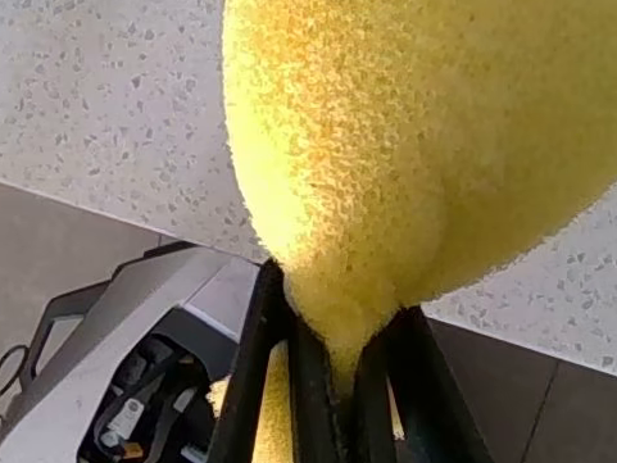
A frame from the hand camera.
> Which has the lower depth value, the point at 221,281 or the point at 140,143?
(A) the point at 140,143 (B) the point at 221,281
A
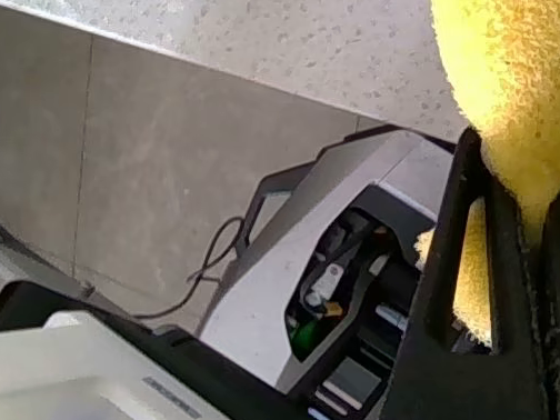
> Which has the lower depth value, the point at 260,171 or the point at 272,17?
(A) the point at 272,17 (B) the point at 260,171
A
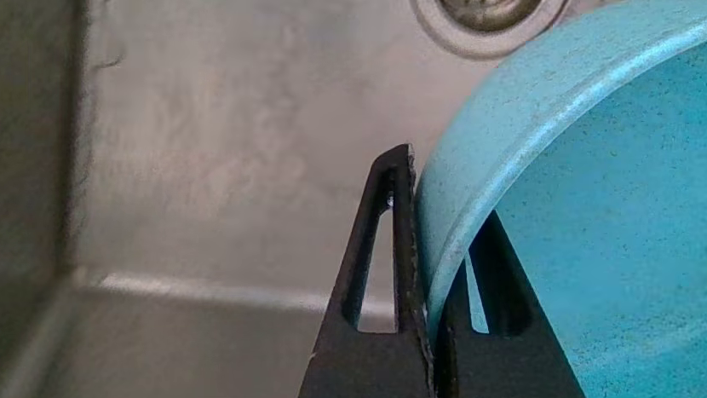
> Which has the lower depth value, the point at 697,171 or the point at 102,89?
(A) the point at 697,171 (B) the point at 102,89
A
